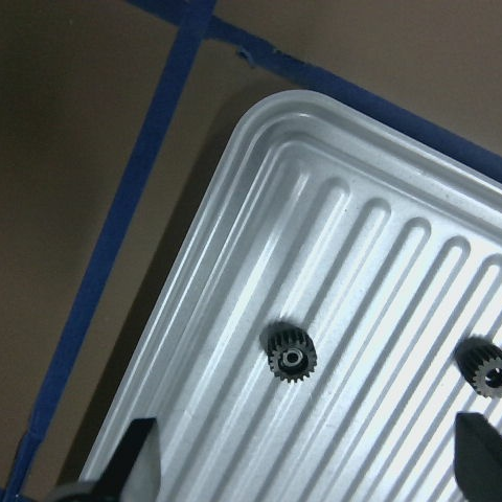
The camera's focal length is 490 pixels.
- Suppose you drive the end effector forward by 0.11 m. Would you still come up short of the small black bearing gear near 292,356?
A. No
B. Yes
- A
